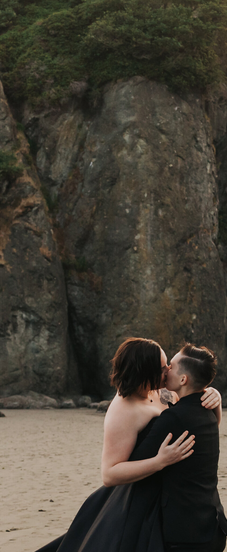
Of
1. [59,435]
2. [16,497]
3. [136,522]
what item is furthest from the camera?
[59,435]

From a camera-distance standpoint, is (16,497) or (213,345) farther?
(213,345)

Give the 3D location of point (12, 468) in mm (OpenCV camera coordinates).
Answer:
(-1439, 2745, 11332)

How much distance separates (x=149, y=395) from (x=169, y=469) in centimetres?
35

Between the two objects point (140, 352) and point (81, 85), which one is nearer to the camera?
point (140, 352)

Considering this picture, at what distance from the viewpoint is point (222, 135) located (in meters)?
29.8

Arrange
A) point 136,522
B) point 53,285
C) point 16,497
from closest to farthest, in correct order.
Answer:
point 136,522 → point 16,497 → point 53,285

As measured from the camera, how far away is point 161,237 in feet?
84.9

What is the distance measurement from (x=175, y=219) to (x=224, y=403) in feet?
20.4

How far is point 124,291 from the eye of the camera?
25.5m

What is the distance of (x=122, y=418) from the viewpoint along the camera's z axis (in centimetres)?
353

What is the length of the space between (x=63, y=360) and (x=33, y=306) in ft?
6.50

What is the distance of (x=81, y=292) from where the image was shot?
26.1 meters

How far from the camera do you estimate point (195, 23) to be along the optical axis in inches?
1056

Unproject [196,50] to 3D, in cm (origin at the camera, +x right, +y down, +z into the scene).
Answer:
(288, -783, 2719)

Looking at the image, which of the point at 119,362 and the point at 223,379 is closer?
the point at 119,362

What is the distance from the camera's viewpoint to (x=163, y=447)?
3.40 metres

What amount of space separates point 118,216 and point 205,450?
74.3 ft

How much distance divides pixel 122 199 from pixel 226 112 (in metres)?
6.49

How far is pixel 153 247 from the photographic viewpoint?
25698 mm

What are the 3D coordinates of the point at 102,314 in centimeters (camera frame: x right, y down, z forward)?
(-34, 125, 2570)

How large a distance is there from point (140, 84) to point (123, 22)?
2.22 m

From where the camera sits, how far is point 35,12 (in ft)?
99.2
